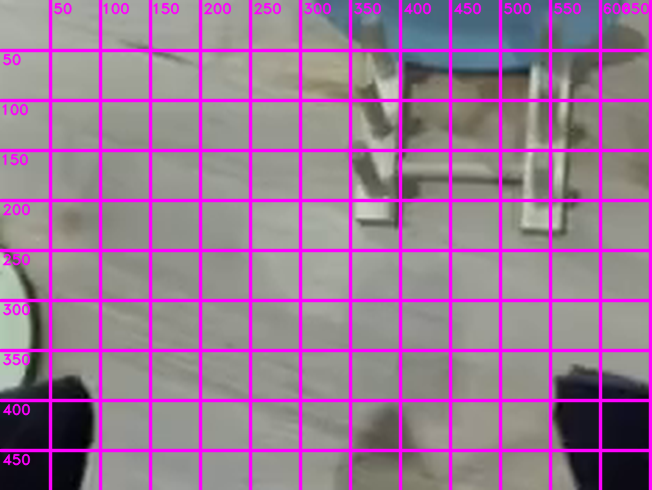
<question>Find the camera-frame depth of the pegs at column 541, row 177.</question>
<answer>0.409 m.</answer>
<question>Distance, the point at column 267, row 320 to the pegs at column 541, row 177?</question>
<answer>0.128 m.</answer>
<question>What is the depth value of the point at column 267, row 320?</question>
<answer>0.436 m.</answer>
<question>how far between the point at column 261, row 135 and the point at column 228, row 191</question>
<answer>0.028 m.</answer>
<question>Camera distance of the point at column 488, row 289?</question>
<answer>0.422 m.</answer>
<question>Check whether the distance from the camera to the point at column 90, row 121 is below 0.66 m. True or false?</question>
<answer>True.</answer>
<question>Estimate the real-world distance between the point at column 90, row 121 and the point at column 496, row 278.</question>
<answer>0.194 m.</answer>
